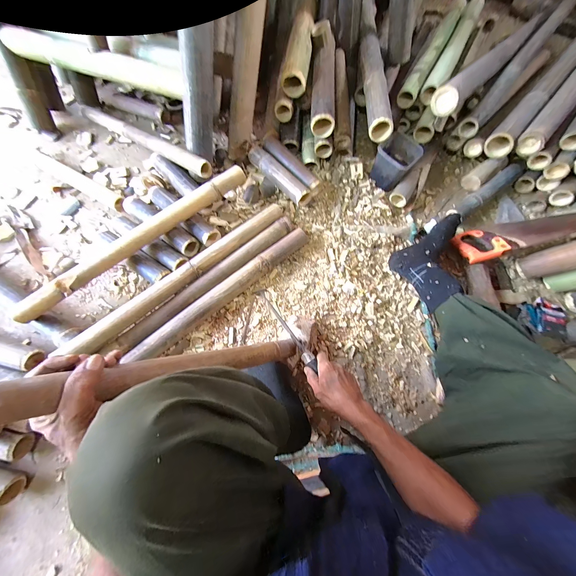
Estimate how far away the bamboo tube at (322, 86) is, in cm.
74.9
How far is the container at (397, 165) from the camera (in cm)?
78.8
